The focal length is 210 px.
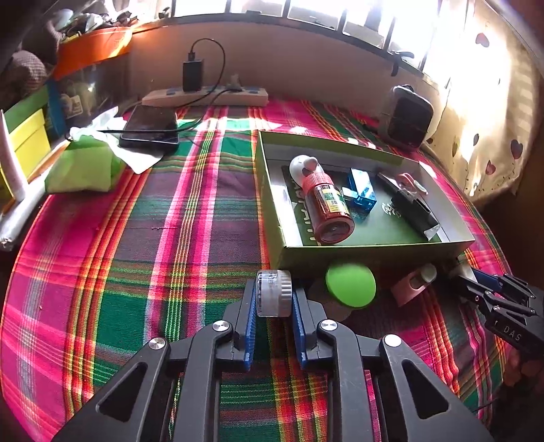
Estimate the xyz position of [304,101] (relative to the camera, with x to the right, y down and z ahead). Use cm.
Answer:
(8.3, -32.6, 44.8)

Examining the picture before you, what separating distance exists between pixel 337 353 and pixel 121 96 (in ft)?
2.136

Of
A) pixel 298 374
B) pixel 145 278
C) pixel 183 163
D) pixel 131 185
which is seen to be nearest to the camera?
pixel 298 374

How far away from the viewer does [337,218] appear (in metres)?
0.137

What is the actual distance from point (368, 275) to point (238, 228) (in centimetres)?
9.9

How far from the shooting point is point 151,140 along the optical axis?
0.629ft

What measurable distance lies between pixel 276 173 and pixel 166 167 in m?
0.117

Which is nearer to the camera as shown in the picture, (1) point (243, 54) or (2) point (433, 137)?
(1) point (243, 54)

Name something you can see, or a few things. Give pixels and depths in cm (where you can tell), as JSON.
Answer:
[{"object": "green box", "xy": [357, 255], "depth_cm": 12.2}, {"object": "green cloth", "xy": [85, 167]}, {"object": "pink holder", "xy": [413, 284], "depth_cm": 12.8}, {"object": "power strip", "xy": [204, 97], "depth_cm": 32.3}, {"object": "phone", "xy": [151, 119], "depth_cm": 22.9}]

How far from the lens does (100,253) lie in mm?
123

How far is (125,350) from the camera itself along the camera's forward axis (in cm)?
8.8

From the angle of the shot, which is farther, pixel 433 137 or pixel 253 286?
pixel 433 137

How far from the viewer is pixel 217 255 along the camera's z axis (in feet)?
0.464

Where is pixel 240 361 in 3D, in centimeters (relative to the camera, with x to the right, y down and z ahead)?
(-1.1, 4.6, 6.3)

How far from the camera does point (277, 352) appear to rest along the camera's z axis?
10.7 centimetres

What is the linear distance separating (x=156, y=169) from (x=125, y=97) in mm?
441

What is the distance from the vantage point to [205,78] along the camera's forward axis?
15.60 inches

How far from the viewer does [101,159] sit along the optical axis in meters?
0.136
